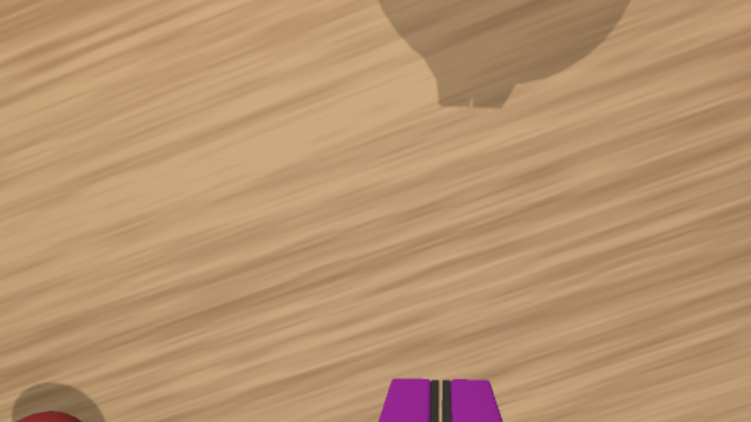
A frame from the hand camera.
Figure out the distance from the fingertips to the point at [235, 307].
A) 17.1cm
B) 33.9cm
A)
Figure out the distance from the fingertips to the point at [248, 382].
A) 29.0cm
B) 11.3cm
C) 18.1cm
C)
